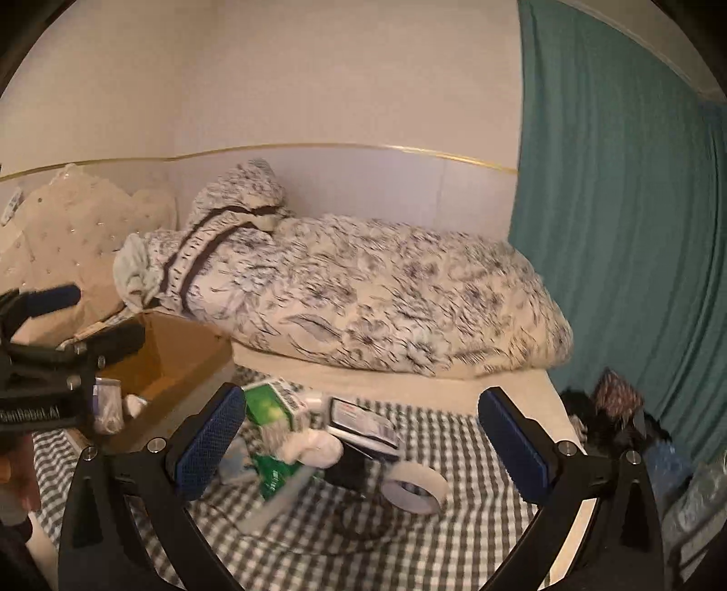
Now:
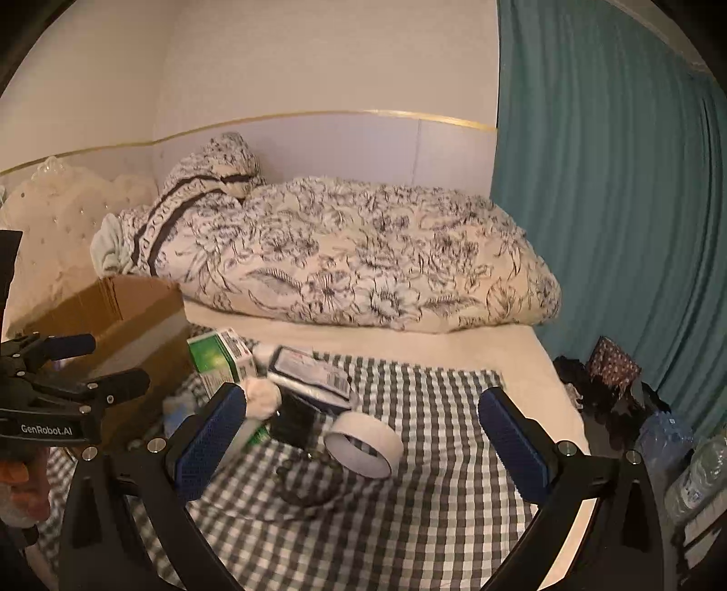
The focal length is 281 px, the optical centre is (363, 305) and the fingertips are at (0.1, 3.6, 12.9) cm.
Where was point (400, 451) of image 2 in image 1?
[445, 492]
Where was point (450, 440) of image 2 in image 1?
[481, 479]
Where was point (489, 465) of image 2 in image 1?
[513, 500]
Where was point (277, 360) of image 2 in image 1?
[332, 413]
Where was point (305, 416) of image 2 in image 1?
[355, 461]
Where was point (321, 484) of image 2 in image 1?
[375, 521]
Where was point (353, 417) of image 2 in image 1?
[406, 465]
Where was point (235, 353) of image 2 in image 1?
[291, 405]
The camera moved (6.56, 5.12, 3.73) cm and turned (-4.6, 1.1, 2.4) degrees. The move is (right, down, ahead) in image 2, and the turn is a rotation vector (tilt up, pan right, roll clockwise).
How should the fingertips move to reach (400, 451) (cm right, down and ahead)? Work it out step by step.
Match in image 1: (445, 492)
Lens distortion: too large to triangulate
Depth ~ 25.4 cm
Right of the camera ~ 3.8 cm
Down from the camera ~ 14.8 cm
From the fingertips = (right, down, depth) - fingertips = (3.8, 14.8, 25.4) - (0.1, 3.6, 12.9) = (3.7, 11.2, 12.5) cm
If I closed now, would that point be between the fingertips? no
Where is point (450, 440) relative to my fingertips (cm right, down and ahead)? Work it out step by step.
Match in image 1: (481, 479)
Lens distortion: too large to triangulate
Depth ~ 30.4 cm
Right of the camera ~ 10.8 cm
Down from the camera ~ 16.6 cm
From the fingertips = (right, down, depth) - fingertips = (10.8, 16.6, 30.4) - (0.1, 3.6, 12.9) = (10.7, 13.0, 17.5) cm
If I closed now, would that point be between the fingertips? no
